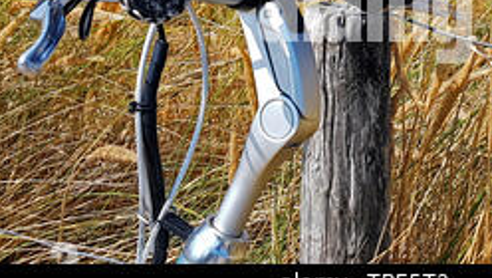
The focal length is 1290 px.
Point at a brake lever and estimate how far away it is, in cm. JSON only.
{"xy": [60, 4], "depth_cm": 90.0}
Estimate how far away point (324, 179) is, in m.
1.23
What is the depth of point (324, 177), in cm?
122.8
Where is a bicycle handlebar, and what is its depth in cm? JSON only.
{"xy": [260, 18], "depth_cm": 95.7}
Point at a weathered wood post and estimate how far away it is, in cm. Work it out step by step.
Location: (348, 141)
Endpoints: (342, 263), (356, 10)
Size in the image = sqrt((356 - 342)^2 + (263 - 10)^2) = 253 px
Actual size: about 23.7 cm
Depth = focal length * actual size / size in the image = 1290 * 23.7 / 253 = 120.8 cm
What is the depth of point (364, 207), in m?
1.22
